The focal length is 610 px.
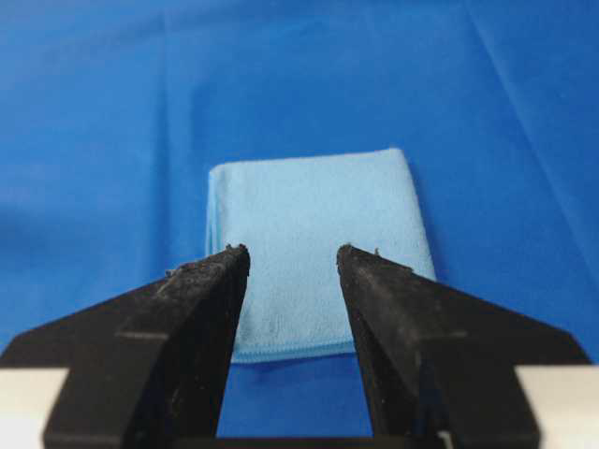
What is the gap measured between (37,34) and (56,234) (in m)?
0.242

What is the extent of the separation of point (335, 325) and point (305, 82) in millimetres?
227

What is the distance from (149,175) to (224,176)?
0.065m

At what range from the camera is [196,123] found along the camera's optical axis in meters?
0.484

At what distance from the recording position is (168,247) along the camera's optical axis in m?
0.416

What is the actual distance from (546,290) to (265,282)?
174 millimetres

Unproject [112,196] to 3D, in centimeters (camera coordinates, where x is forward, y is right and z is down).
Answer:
(44.6, -13.4, -2.7)

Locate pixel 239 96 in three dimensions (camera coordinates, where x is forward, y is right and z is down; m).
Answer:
(0.499, -0.046, -0.112)

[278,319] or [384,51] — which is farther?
[384,51]

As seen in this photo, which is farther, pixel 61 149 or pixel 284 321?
pixel 61 149

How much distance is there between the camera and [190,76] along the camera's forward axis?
518 millimetres

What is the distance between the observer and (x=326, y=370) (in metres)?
0.358

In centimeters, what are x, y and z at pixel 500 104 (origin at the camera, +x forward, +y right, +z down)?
(47.3, 15.9, -10.0)

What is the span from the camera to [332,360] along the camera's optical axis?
0.361 m

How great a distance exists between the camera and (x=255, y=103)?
49.3cm

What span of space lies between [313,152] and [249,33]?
0.517ft

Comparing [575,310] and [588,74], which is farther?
[588,74]

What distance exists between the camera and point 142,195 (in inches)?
17.54

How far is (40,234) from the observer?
432 millimetres

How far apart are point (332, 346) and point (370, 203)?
0.105 m

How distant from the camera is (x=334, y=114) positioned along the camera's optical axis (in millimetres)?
479
